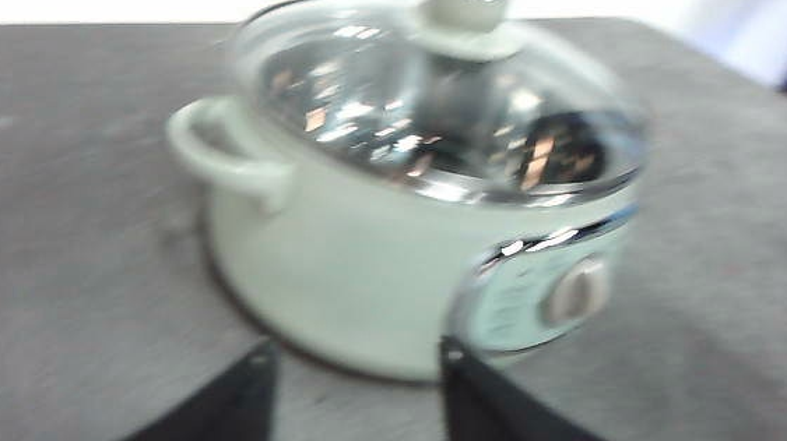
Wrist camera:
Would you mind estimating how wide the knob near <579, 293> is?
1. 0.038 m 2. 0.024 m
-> 1
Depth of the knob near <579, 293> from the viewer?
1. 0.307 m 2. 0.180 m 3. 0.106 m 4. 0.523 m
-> 1
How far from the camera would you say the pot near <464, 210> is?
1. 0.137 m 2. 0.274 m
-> 2
